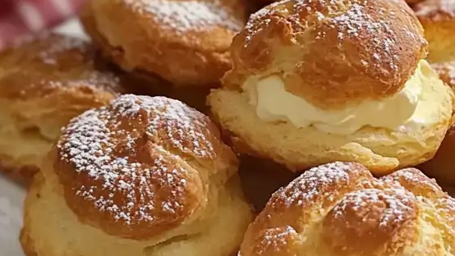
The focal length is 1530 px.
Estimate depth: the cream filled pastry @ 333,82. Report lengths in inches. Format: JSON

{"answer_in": 16.7}

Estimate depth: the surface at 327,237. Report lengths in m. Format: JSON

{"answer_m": 0.399}

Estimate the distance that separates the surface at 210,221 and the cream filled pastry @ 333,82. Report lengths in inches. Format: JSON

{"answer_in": 2.0}

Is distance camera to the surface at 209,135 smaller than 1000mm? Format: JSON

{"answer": true}

